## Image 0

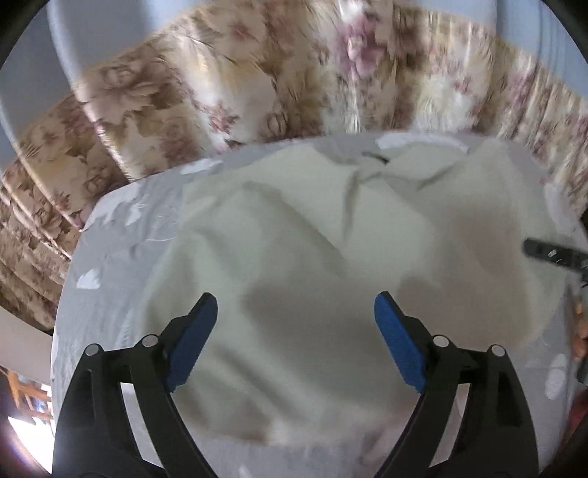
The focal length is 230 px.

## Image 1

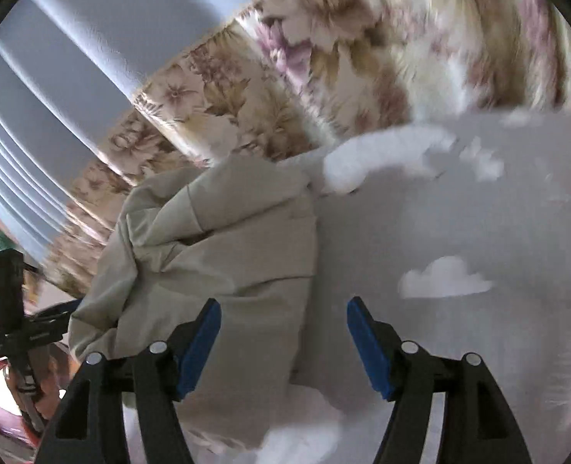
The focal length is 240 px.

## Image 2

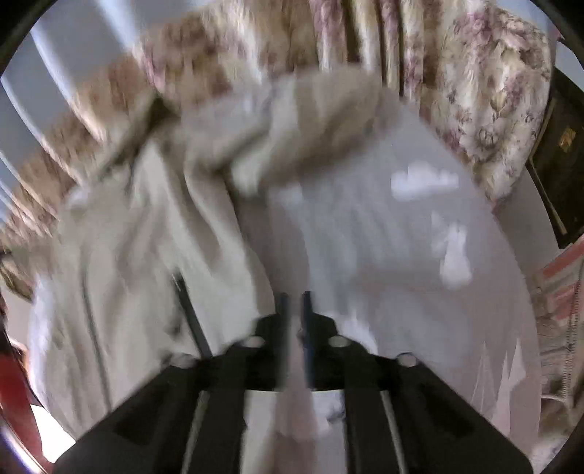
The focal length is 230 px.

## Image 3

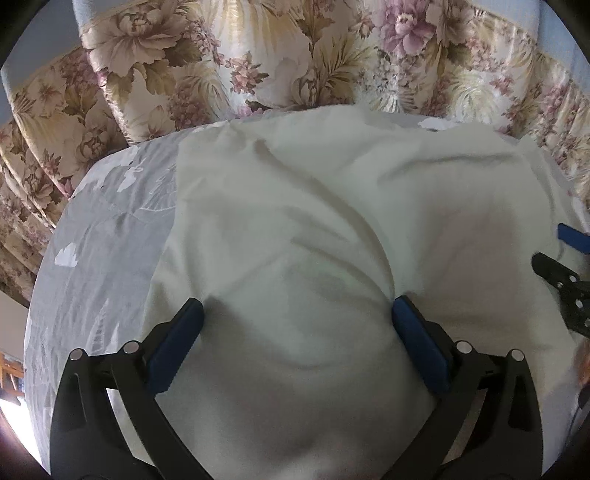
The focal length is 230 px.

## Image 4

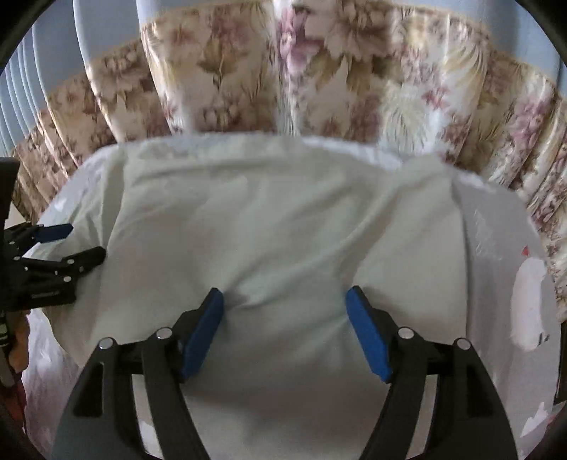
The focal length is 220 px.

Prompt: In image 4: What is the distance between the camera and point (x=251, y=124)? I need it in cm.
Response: 42.7

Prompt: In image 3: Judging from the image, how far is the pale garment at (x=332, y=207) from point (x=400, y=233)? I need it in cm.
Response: 4.2

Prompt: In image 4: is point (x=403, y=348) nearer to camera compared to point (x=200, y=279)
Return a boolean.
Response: True

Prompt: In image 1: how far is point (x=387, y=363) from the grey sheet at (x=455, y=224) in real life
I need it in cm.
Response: 15.4

